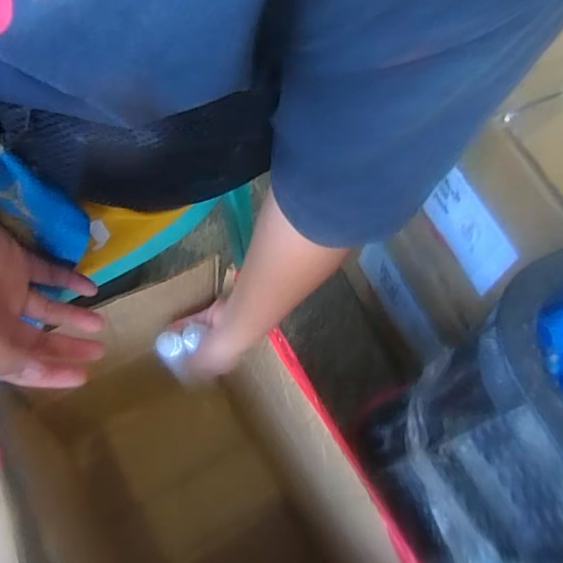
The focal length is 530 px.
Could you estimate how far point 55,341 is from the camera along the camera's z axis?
0.345 meters

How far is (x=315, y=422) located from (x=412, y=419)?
125 mm

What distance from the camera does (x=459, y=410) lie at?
13.82 inches

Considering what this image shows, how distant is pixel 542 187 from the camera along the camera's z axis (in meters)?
0.508

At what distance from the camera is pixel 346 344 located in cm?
90.2

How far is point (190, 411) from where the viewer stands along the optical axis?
0.800 m

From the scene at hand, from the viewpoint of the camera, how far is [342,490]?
0.530m

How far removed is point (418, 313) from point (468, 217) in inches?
7.61

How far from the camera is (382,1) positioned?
165 millimetres

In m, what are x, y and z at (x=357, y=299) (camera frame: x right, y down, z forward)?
(0.119, 0.034, 0.923)

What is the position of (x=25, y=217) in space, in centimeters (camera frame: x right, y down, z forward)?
(-15.6, -3.8, 30.5)

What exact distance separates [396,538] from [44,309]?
33.7 centimetres

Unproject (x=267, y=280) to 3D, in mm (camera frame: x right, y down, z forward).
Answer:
(-15, 1, 430)

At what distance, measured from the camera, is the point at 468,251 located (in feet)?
2.043

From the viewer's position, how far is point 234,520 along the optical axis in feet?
2.453

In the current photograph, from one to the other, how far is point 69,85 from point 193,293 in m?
0.369
